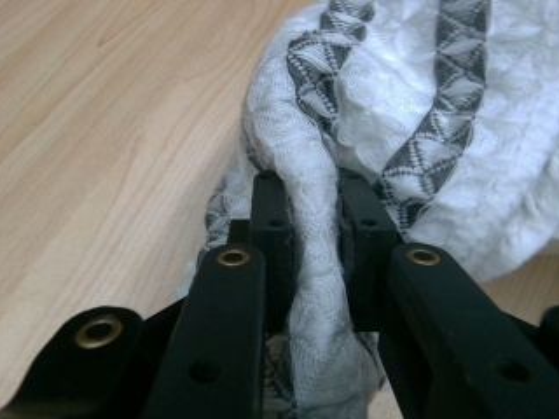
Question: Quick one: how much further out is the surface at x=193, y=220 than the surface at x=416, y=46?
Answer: 6.2 centimetres.

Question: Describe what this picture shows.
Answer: A black gripper is pinching a fold of white, crinkled cloth with dark grey patterned stripes above a light wood-grain surface.

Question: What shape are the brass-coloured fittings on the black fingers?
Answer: Round, like small rings

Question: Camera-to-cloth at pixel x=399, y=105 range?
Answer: 11.8 centimetres.

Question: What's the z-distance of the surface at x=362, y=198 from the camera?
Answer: 9.6 centimetres.

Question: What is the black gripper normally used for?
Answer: It is used to grasp and hold objects so they can be picked up or moved.

